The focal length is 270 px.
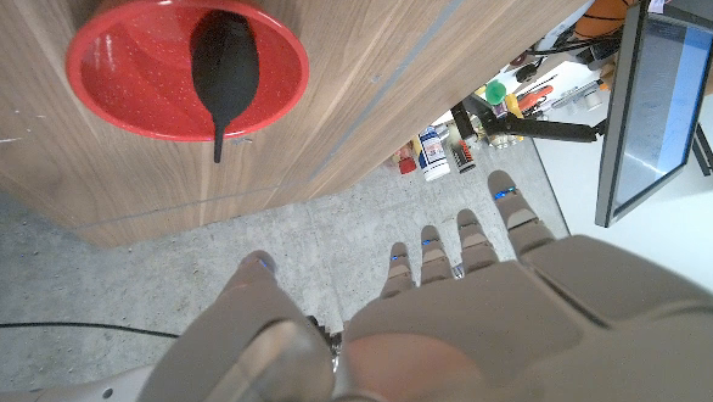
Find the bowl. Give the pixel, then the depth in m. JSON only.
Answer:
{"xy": [113, 70], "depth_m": 0.224}

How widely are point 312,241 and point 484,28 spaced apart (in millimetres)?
766

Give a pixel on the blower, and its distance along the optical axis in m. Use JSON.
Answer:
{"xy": [223, 70], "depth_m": 0.232}

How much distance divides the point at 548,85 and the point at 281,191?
4.507ft

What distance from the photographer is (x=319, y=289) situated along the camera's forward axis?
36.72 inches

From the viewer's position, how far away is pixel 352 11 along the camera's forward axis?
27.7 centimetres

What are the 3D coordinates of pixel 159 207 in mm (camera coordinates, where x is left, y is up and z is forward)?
(402, -14, 575)

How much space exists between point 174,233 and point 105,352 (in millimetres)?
290

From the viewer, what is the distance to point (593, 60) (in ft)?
3.79

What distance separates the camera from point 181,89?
10.50 inches

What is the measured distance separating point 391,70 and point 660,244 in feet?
7.24

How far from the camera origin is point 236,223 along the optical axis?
86.5cm

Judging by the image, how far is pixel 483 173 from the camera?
1622 mm

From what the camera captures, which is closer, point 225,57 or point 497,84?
point 225,57

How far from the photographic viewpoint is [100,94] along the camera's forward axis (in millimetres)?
212

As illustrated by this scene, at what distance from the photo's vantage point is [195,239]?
80.2cm

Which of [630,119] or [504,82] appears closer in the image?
[630,119]

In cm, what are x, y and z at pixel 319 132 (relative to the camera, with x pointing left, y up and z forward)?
(6.8, 11.6, 50.8)

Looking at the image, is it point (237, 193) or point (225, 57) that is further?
point (237, 193)
